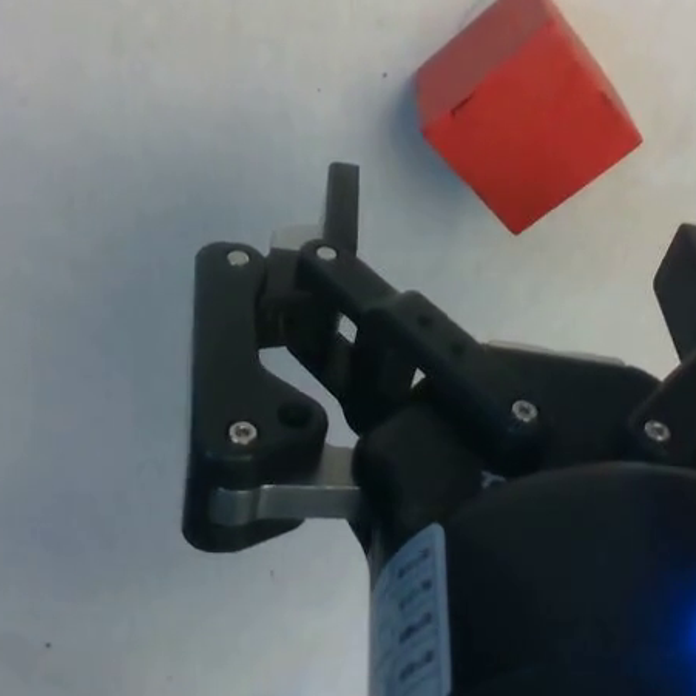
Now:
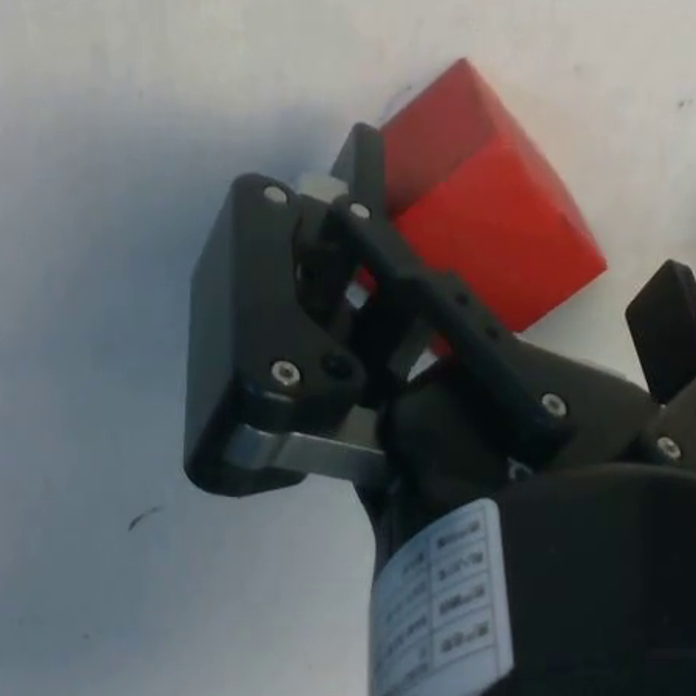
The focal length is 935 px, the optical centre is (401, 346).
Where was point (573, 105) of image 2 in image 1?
[621, 18]
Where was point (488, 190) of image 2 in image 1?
[540, 68]
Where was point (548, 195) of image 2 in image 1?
[590, 75]
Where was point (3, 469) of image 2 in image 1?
[141, 323]
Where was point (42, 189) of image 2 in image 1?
[189, 77]
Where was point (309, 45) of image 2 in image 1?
out of view
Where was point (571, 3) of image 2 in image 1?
out of view
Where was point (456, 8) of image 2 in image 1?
out of view
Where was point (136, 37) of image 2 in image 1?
out of view
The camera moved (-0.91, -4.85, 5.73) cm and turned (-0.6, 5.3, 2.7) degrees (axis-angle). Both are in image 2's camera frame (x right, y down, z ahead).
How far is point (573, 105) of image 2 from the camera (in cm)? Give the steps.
Match in image 1: (621, 18)
Lens distortion: small
With the camera's turn undone = (621, 18) rotated by (0.6, -5.3, -2.7) degrees = (516, 5)
Parallax in y = 5 - 105 = -100 px
Pixels from centre = 5 - 346 = -341 px
Depth = (focal length × move down - pixels from centre × move ahead) / parallax = (935 × (-4.85) - (-341) × 5.73) / (-100) = (-4534.75 - (-1953.93)) / (-100) = -2580.82 / (-100) = 25.8 cm
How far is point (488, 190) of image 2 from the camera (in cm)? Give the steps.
Match in image 1: (540, 68)
Lens distortion: small
With the camera's turn undone = (540, 68) rotated by (0.6, -5.3, -2.7) degrees = (440, 56)
Parallax in y = 56 - 190 = -134 px
Pixels from centre = 56 - 346 = -290 px
Depth = (focal length × move down - pixels from centre × move ahead) / parallax = (935 × (-4.85) - (-290) × 5.73) / (-134) = (-4534.75 - (-1661.7)) / (-134) = -2873.05 / (-134) = 21.4 cm
